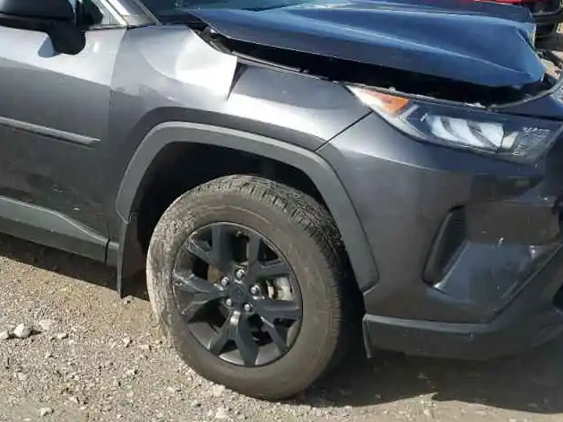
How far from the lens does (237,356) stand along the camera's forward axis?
327cm

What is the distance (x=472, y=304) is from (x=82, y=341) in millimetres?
1638

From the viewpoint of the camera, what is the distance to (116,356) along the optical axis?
355cm

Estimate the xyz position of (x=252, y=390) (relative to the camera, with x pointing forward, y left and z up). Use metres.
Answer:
(3.24, 0.11, -0.65)

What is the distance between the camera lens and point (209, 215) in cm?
315

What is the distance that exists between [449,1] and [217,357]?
2.01 meters

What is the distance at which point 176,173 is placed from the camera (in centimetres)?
340

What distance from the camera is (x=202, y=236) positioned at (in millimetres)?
3212

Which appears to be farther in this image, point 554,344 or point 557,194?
point 554,344

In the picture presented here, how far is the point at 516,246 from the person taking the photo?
295 cm

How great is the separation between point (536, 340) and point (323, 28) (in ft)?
4.25

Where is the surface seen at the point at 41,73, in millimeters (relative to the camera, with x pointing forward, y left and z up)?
(3373, 963, 554)

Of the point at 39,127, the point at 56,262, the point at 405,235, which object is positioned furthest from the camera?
the point at 56,262

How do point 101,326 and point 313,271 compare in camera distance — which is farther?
point 101,326

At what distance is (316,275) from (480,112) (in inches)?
30.0

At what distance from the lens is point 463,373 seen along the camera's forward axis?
3625mm

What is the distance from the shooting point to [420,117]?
287cm

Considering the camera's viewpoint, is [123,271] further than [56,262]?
No

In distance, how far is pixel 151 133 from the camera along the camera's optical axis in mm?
3193

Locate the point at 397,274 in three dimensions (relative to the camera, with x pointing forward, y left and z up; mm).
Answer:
(2919, -371, -203)

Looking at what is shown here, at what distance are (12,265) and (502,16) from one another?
2639 millimetres

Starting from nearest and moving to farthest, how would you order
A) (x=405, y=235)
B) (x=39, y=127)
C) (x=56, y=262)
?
(x=405, y=235) < (x=39, y=127) < (x=56, y=262)

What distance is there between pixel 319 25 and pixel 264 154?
1.90ft
